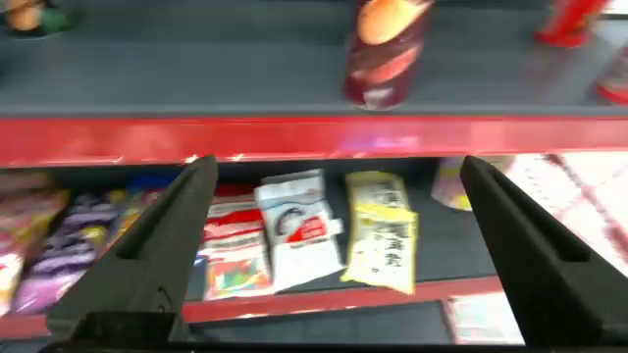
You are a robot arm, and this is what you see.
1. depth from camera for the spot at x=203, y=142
Looks like 0.288m.
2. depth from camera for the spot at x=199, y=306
Looks like 0.586m.
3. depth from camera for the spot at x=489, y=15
Looks like 0.529m.
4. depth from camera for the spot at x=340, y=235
Looks like 0.689m.
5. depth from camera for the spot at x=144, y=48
Looks like 0.363m.
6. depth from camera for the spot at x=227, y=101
Looks like 0.298m.
